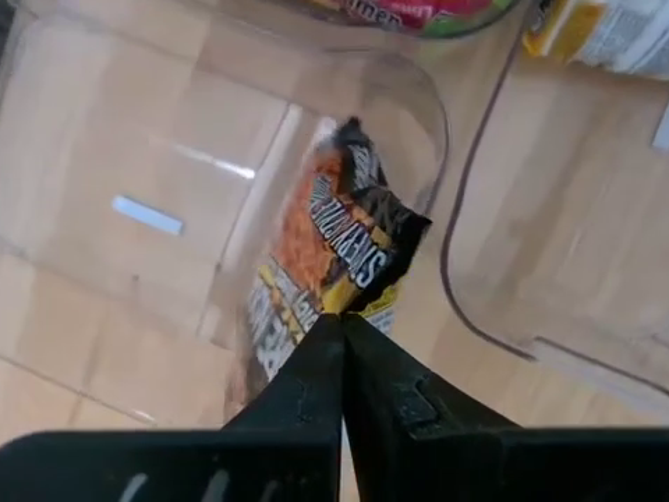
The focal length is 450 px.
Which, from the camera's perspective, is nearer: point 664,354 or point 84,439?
point 84,439

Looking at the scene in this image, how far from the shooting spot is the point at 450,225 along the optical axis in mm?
254

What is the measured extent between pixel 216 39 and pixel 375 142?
10.6 cm

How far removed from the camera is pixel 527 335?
0.258m

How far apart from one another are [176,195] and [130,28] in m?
0.098

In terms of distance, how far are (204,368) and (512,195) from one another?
7.98 inches

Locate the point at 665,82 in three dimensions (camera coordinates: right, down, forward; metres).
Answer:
(0.170, -0.086, 0.242)

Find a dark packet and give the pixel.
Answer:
[324,258]

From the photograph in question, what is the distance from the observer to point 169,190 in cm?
25.8

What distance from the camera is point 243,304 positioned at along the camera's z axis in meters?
0.263

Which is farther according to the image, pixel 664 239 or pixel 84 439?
pixel 664 239

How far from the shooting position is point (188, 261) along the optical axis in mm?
262

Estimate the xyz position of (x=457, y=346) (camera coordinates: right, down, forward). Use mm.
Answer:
(70, 54, 260)

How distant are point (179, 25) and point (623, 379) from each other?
318 millimetres

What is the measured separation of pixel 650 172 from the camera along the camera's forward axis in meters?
0.247

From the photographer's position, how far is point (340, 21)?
24.4 cm

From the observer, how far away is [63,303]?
0.879 feet

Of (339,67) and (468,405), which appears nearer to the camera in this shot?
(468,405)
